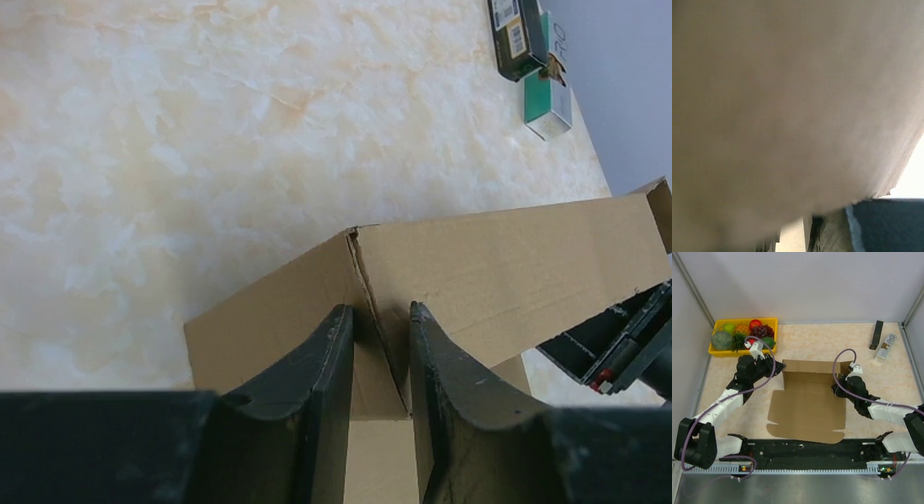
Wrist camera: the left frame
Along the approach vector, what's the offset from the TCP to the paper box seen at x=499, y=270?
35 millimeters

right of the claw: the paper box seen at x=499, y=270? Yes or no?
yes

